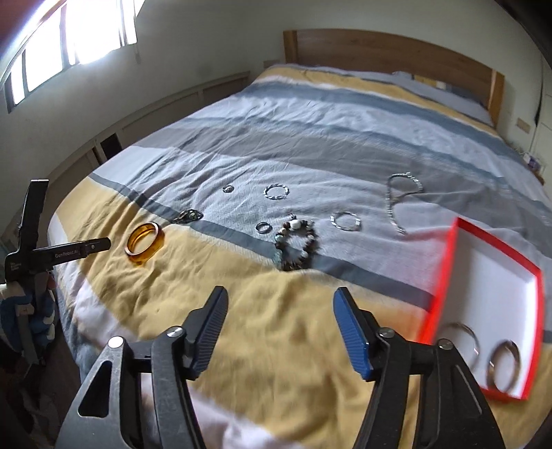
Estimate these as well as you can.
Determine whether point (173, 84) or point (222, 106) is closer to the camera. Tell me briefly.
Point (222, 106), it seems.

How far from the camera would you say point (366, 153) is? Tell me briefly.
About 0.410 m from the camera.

How far does point (110, 276) lie from the point of view of this shot? Tell me briefly.
0.252 m from the camera.

